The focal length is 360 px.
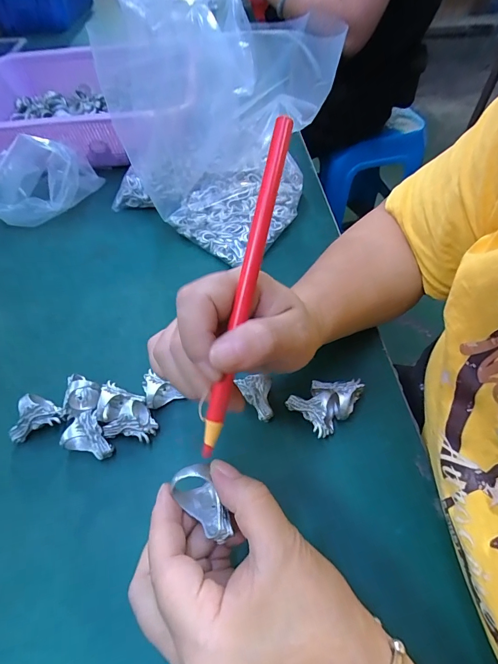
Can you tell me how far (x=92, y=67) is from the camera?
53.5 cm

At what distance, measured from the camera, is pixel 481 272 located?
0.643 ft

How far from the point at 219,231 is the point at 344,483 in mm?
277

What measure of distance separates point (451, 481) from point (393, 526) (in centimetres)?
5.7

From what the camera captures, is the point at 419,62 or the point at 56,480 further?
the point at 419,62

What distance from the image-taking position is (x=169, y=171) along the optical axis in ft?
1.428

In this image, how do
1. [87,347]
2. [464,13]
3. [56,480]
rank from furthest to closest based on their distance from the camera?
[464,13]
[87,347]
[56,480]

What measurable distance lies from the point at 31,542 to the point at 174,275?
25.3 centimetres

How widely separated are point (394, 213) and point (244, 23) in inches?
8.79

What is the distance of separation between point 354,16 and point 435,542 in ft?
2.510

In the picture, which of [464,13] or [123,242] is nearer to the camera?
[123,242]

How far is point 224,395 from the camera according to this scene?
0.178 metres

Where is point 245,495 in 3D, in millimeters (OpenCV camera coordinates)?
(-2, 79, 174)

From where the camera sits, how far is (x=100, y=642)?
21.8 cm

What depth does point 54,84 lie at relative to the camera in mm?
546

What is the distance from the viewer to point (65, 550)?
24.7 cm

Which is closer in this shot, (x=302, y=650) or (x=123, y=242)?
(x=302, y=650)

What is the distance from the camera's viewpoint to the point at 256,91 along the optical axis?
329 millimetres

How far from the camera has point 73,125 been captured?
427 millimetres

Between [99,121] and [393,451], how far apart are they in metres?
0.466

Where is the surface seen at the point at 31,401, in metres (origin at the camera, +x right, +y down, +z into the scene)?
(-0.172, 0.055, 0.284)

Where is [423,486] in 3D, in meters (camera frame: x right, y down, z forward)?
(0.125, 0.111, 0.257)

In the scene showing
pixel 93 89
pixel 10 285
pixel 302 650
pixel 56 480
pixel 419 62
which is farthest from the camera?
pixel 419 62
